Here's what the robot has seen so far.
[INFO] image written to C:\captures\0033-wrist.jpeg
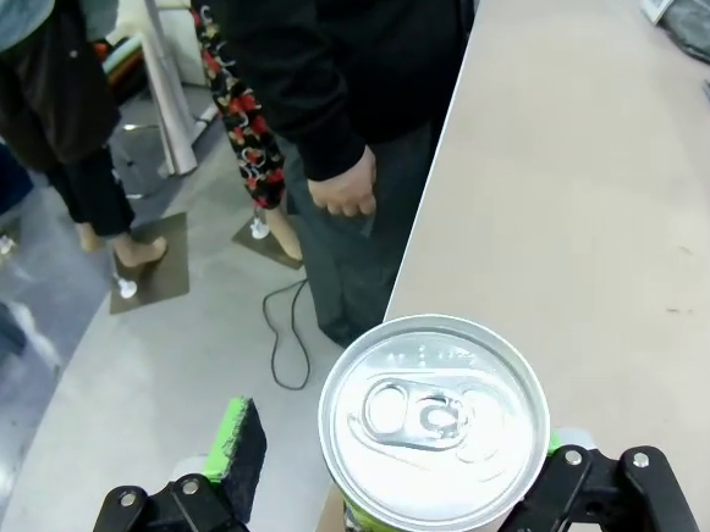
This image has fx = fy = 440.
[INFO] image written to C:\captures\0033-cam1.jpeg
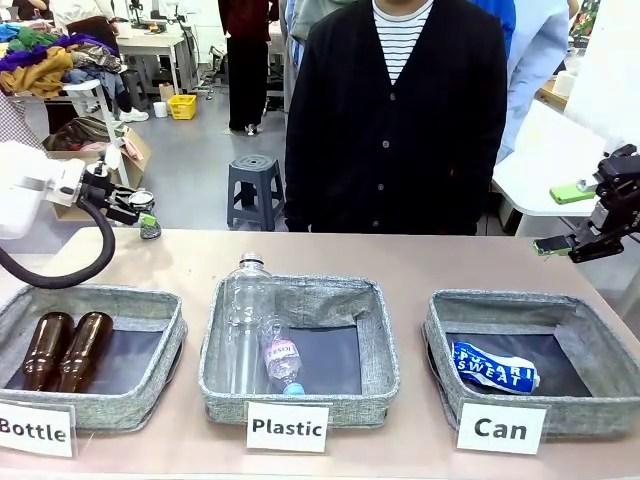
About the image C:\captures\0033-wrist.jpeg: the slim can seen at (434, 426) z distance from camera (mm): 93
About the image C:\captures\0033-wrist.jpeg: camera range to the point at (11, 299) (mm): 1379
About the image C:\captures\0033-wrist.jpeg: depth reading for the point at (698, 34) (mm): 427
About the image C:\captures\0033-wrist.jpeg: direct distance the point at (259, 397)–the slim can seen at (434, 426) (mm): 1095
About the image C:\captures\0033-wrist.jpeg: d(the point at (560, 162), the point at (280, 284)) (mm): 1111
